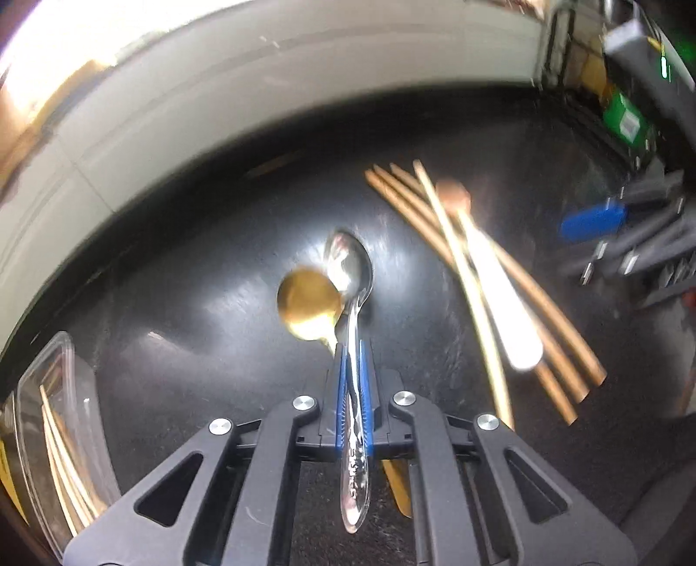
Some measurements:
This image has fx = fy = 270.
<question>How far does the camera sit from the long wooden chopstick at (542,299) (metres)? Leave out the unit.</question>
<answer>0.15</answer>
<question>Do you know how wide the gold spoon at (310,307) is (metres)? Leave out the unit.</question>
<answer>0.04</answer>
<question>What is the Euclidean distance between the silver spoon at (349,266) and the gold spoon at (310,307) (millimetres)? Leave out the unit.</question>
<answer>31</answer>
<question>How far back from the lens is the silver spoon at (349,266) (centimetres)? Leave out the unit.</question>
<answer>15</answer>
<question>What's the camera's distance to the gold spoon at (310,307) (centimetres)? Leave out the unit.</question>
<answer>14</answer>
